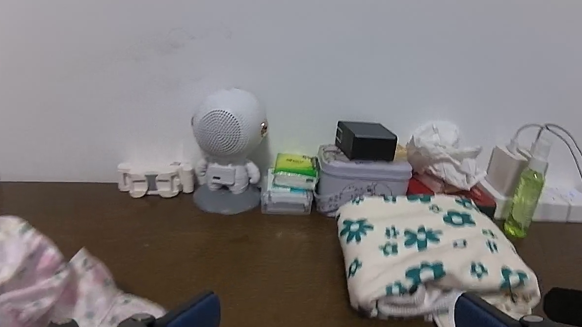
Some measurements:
1. Need to know how long the black box is before moving on. I need it in cm.
about 7 centimetres
2. Can you tell me whether the cloth seen at [413, 252] or the green bottle is closer to the camera?
the cloth
3. From where this photo was taken, how far away is the black box (cm)?
about 38 centimetres
